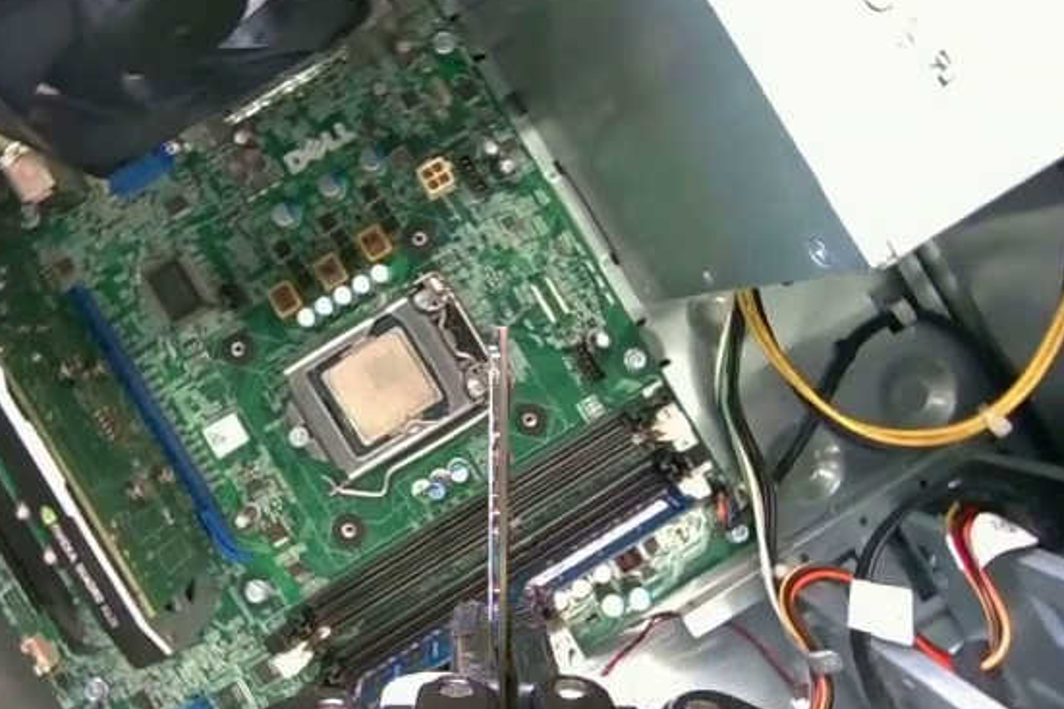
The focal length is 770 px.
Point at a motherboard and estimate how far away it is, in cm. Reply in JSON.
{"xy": [180, 385], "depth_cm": 27.1}
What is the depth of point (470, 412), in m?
0.269
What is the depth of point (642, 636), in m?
0.277
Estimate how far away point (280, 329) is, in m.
0.272
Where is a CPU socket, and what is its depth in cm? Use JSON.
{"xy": [400, 375], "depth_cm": 26.6}
